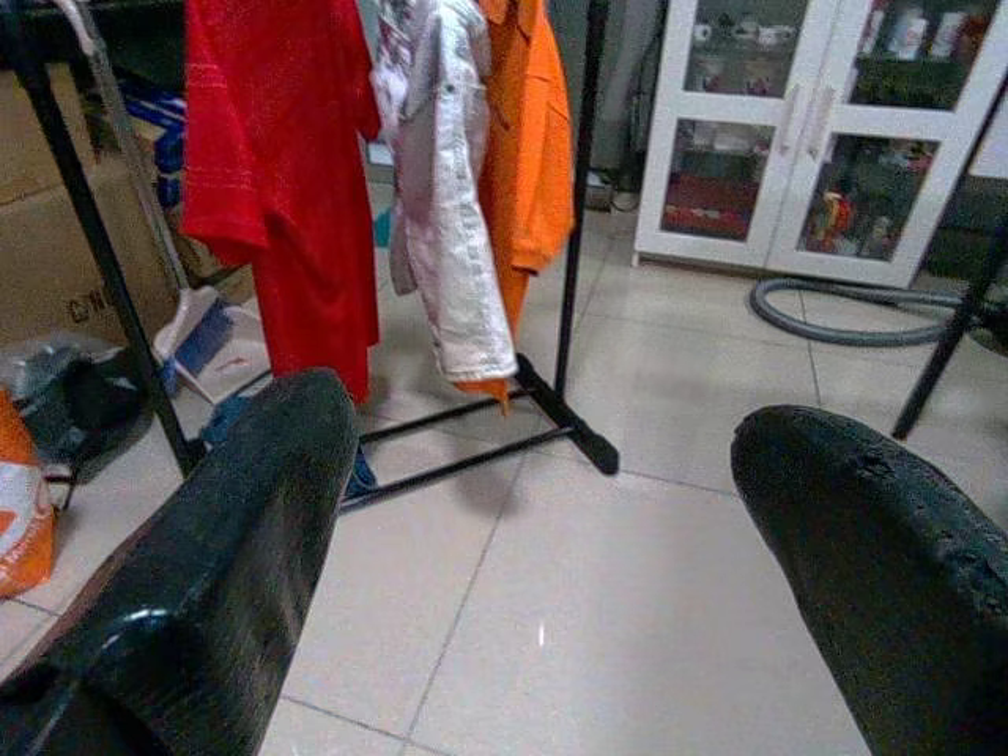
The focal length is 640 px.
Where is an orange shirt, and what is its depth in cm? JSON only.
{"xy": [526, 189], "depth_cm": 72.5}
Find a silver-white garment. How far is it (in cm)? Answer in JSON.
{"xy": [432, 66], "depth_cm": 67.6}
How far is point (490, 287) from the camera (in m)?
0.735
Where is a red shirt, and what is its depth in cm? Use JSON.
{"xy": [277, 87], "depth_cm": 68.8}
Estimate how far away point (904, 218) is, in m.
1.519
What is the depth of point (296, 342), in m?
0.822
